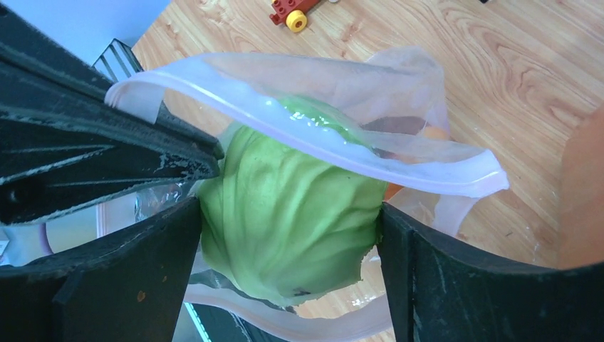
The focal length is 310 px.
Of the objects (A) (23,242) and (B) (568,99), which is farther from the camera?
(A) (23,242)

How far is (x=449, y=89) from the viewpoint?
0.343m

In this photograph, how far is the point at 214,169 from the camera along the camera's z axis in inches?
4.68

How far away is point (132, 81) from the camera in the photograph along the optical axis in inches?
3.66

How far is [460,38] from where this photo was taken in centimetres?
34.7

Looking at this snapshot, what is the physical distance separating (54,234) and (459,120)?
28.07 inches

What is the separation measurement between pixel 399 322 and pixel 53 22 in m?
0.696

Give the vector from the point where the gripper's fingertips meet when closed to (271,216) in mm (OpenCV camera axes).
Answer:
(-4, -1, -37)

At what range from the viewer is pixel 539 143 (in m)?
0.302

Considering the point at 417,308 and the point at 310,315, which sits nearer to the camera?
the point at 417,308

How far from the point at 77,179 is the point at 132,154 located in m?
0.028

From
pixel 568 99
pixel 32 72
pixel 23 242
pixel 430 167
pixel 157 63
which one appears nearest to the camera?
pixel 32 72

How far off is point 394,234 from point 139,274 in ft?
0.287

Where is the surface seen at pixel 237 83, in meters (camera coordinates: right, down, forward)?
(-0.020, -0.029, 0.101)

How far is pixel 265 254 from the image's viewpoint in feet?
0.382

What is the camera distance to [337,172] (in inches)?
4.37

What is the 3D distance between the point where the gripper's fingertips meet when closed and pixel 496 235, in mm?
261

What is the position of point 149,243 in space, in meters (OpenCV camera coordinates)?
(-0.048, 0.024, 0.099)

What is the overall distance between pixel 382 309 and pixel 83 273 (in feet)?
0.431

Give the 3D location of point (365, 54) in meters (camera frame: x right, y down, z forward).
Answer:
(0.085, -0.147, 0.390)

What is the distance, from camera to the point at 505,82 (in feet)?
1.058

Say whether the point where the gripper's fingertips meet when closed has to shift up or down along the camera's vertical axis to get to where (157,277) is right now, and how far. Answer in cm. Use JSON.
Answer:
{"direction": "down", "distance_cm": 1.9}

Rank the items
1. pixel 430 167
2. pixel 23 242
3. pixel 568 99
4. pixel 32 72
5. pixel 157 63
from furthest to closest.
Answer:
1. pixel 23 242
2. pixel 157 63
3. pixel 568 99
4. pixel 430 167
5. pixel 32 72

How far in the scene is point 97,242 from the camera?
0.299ft

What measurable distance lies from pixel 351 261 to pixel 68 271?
3.62 inches

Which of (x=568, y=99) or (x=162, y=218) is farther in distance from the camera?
(x=568, y=99)

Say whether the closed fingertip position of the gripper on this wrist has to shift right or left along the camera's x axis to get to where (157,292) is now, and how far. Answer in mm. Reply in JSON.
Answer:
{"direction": "left", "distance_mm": 42}
